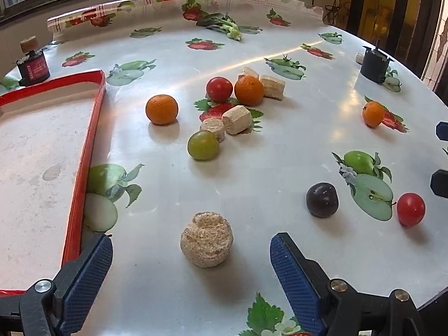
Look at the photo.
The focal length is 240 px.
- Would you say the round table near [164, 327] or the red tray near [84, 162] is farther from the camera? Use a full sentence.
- Given the round table near [164, 327] and the red tray near [84, 162], the farther one from the lens is the red tray.
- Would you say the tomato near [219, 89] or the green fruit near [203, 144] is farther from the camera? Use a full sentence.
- Given the tomato near [219, 89] and the green fruit near [203, 144], the farther one from the lens is the tomato.
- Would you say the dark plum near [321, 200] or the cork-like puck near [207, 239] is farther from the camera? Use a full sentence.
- Given the dark plum near [321, 200] and the cork-like puck near [207, 239], the farther one from the lens is the dark plum.
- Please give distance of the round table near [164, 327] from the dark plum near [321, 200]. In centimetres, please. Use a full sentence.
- The round table near [164, 327] and the dark plum near [321, 200] sit about 14.3 centimetres from each other.
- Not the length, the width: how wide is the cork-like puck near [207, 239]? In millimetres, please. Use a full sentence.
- From the image, the width of the cork-like puck near [207, 239] is estimated at 32 millimetres.
